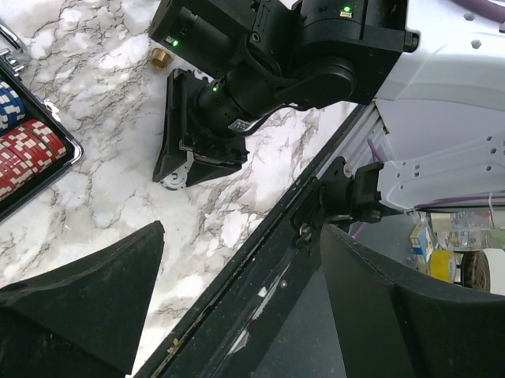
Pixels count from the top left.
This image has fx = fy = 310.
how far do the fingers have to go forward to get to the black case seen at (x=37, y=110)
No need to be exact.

15 cm.

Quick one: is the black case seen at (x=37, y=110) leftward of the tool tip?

Yes.

